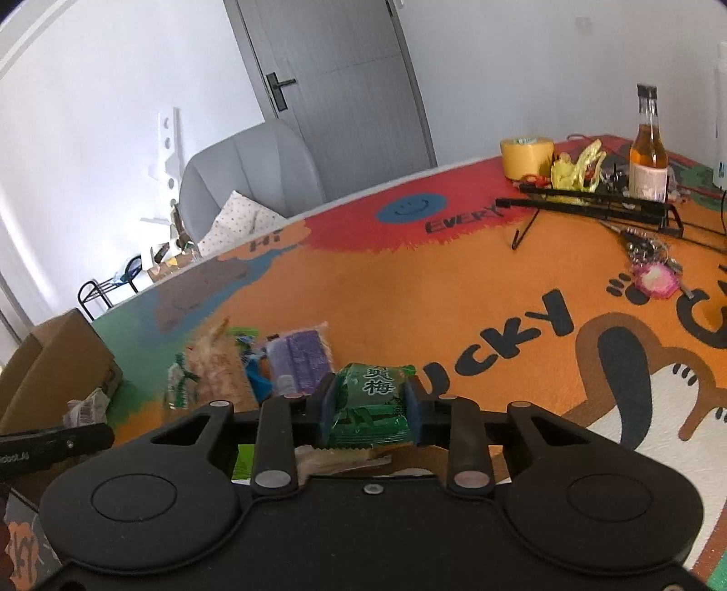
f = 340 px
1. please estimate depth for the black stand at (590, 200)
31.9 cm from the camera.
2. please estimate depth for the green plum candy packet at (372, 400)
12.6 cm from the camera.
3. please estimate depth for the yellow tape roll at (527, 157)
39.4 cm from the camera.
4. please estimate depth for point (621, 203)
29.2 cm from the camera.
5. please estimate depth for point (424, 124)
179.8 cm from the camera.
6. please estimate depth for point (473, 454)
6.6 cm from the camera.
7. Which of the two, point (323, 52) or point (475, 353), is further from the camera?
I think point (323, 52).
